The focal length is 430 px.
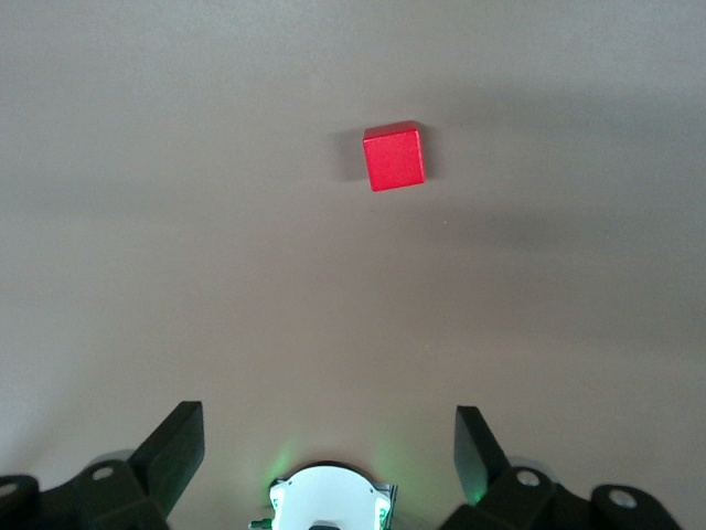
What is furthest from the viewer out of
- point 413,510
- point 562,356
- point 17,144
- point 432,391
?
point 413,510

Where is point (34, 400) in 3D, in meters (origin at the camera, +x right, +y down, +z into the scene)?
(-0.472, 0.192, 0.622)

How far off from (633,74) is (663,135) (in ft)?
0.223

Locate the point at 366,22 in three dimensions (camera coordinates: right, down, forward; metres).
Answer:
(0.009, -0.217, 0.374)

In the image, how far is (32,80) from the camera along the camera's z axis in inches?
16.24

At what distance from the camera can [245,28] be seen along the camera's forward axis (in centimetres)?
38.1

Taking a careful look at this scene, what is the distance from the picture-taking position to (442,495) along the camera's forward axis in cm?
66.8

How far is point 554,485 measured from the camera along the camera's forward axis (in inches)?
4.02

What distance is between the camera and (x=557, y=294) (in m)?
0.489

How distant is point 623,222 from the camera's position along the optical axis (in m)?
0.444

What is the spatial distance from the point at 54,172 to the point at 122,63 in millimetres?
148

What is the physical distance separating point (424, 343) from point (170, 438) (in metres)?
0.431

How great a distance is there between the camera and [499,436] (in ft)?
1.970

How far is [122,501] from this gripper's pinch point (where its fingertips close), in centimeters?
8.1

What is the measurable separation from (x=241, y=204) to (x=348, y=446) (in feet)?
1.271

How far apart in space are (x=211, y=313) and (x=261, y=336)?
0.069 metres

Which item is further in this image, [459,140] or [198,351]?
[198,351]

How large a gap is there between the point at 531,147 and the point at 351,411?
404 mm

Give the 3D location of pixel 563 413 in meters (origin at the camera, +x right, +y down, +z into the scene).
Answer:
(0.279, 0.194, 0.573)

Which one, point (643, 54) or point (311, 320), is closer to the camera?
point (643, 54)

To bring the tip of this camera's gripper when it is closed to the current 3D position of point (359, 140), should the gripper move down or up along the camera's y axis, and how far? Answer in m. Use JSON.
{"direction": "up", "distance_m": 0.190}

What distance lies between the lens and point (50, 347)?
57.3 cm

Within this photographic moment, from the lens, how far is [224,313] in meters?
0.528

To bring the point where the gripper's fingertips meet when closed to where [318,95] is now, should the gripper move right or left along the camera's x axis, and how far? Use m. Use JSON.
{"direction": "left", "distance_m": 0.026}

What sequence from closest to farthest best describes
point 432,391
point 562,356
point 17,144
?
1. point 17,144
2. point 562,356
3. point 432,391

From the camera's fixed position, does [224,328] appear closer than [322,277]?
No

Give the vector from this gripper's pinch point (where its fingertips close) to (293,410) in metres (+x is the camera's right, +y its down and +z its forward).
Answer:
(-0.077, 0.135, 0.435)
